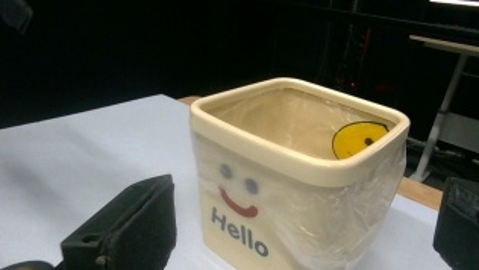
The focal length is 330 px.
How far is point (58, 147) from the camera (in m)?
0.489
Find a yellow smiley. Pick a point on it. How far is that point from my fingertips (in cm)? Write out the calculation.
Where the fingertips would meet: at (298, 197), depth ≈ 11.2 cm
Yellow smiley: at (356, 137), depth ≈ 34.6 cm
Ahead = object depth − fingertip depth = 34.6 − 11.2 = 23.4 cm
Right of the fingertips ≈ 8.0 cm
Down from the fingertips ≈ -5.0 cm
Straight-line distance = √(ahead² + right² + down²) = √(23.4² + 8.0² + (-5.0)²) = 25.2 cm
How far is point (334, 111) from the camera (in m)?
0.356
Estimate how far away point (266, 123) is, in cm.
36.8
